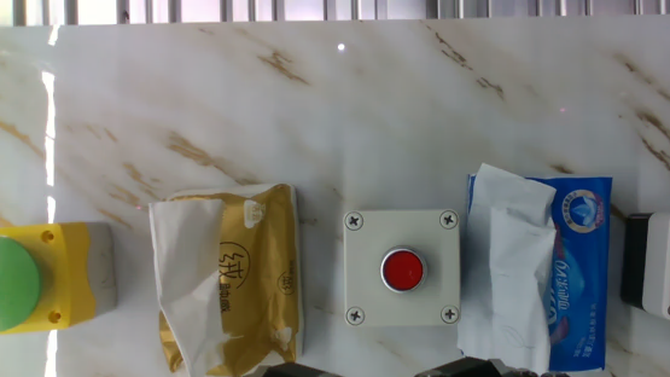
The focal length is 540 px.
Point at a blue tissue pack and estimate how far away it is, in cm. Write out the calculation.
Pixel: (575, 297)
Opposite edges: (572, 178), (572, 370)
Apparent span = 370 − 178 = 192 px
Actual span ≈ 13.6 cm
Depth = focal length × actual span / apparent span = 540 × 13.6 / 192 = 38.2 cm
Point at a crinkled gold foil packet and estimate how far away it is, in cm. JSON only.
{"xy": [261, 314], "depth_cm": 38.4}
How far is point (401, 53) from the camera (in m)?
0.426
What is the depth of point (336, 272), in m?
0.425
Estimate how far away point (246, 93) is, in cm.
42.3
